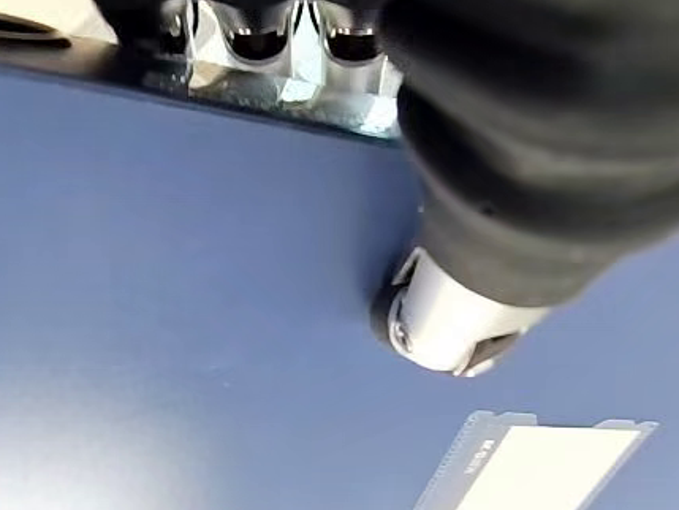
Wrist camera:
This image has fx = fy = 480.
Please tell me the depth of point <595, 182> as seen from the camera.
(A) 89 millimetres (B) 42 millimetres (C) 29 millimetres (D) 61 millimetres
D
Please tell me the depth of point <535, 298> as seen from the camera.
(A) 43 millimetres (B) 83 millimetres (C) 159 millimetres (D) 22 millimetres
B
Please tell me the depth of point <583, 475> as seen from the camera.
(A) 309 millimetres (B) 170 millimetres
B
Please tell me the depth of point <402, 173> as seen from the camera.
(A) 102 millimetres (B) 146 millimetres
A
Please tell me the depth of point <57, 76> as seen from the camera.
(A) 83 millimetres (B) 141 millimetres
A
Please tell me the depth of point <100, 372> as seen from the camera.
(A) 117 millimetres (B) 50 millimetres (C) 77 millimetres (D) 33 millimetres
A
